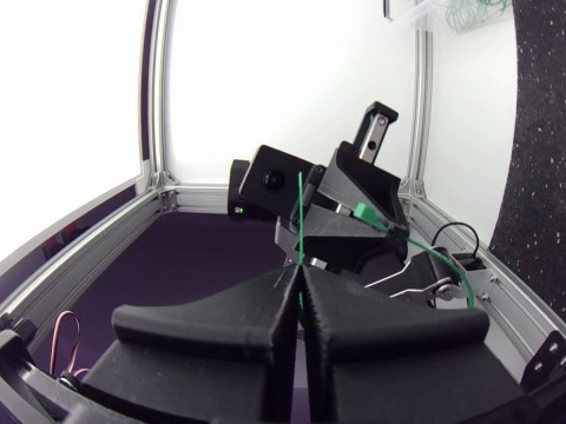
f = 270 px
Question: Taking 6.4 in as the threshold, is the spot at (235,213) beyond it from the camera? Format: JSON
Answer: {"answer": true}

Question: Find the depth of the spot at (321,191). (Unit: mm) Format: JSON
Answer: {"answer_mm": 162}

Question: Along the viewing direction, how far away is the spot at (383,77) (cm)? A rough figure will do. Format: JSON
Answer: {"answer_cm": 63}

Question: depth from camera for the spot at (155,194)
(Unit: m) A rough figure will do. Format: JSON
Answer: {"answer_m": 0.69}

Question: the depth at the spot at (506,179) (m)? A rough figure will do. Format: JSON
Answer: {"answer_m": 0.35}

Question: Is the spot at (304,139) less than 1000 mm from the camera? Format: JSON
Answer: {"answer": true}

